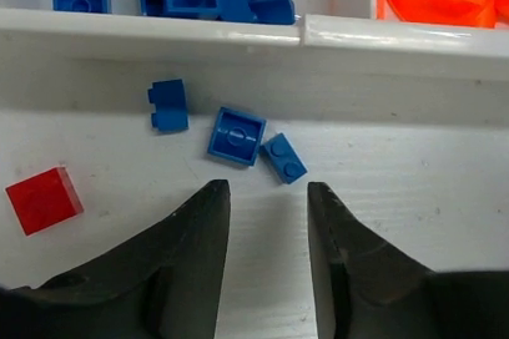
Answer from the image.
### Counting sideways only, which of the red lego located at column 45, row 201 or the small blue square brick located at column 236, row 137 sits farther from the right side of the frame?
The red lego

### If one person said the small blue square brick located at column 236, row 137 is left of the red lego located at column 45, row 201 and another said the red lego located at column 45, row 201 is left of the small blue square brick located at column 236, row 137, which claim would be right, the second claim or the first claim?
The second claim

